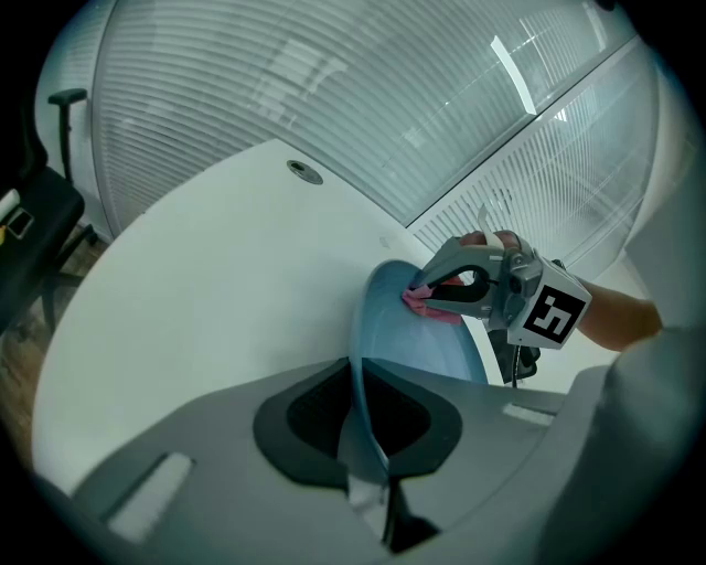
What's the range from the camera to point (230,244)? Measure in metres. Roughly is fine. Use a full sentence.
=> From where the picture was taken, point (230,244) is about 0.10 m away.
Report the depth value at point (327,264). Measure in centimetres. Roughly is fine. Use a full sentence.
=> The distance from the camera to point (327,264) is 16 cm.
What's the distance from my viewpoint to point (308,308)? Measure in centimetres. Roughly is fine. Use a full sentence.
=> From where the picture was taken, point (308,308) is about 12 cm away.
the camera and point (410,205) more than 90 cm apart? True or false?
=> false
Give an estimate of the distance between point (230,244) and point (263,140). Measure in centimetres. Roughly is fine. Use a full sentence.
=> A straight line from point (230,244) to point (263,140) would be 33 cm long.
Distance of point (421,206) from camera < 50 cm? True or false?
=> true
